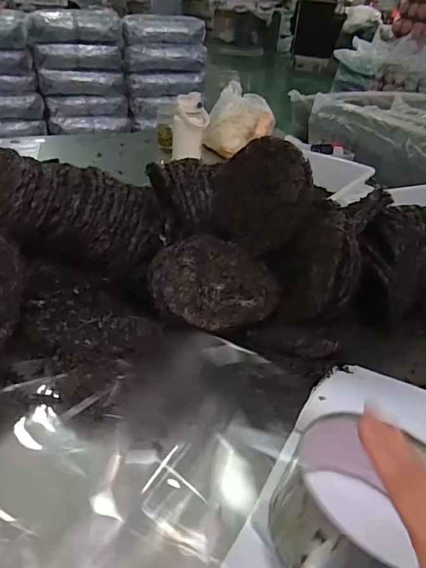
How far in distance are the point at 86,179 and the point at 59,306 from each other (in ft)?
0.83

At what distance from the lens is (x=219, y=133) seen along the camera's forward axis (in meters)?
1.64

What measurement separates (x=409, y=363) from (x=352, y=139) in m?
1.06

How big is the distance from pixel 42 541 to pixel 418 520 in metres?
0.42

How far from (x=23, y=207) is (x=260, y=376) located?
0.45 metres

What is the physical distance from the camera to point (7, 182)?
0.73 metres

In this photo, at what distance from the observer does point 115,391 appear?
2.160 feet

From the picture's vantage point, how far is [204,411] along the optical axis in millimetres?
641

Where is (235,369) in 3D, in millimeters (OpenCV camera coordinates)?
(33, 127, 673)

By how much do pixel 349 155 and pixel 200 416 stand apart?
4.060 ft

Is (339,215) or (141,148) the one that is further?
(141,148)

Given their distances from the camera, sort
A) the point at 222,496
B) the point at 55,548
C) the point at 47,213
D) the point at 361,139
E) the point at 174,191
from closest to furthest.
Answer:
the point at 55,548, the point at 222,496, the point at 47,213, the point at 174,191, the point at 361,139

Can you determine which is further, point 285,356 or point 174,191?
point 174,191

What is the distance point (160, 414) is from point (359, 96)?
1763mm

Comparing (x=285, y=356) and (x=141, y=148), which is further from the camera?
(x=141, y=148)

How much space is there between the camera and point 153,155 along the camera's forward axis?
1.58m

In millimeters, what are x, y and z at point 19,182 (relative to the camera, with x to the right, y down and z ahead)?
(-303, -159, 714)

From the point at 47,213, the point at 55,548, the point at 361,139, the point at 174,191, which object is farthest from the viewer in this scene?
the point at 361,139

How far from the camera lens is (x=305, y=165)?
756 mm

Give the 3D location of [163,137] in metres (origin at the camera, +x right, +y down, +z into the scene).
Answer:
(-0.178, -0.529, 1.647)

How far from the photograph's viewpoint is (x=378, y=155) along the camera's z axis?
4.874ft

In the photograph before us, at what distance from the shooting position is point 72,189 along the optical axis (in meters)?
0.81

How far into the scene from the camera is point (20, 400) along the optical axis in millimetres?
616
